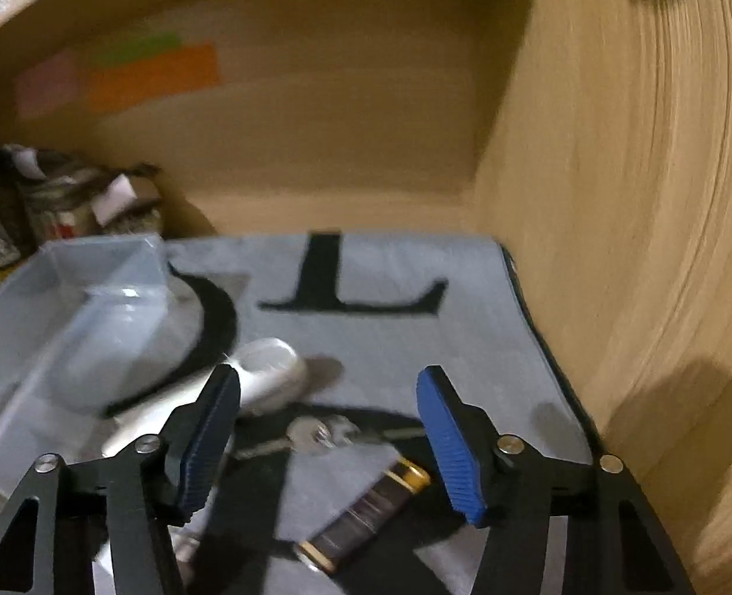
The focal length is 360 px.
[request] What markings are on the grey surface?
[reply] Large black letter-like shapes
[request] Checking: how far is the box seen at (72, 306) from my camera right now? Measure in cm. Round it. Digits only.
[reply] 31
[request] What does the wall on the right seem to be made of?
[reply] It seems to be made of wood.
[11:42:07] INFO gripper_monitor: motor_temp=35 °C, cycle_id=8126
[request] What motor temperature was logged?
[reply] The logged motor temperature was 35 °C.
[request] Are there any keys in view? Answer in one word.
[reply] Yes
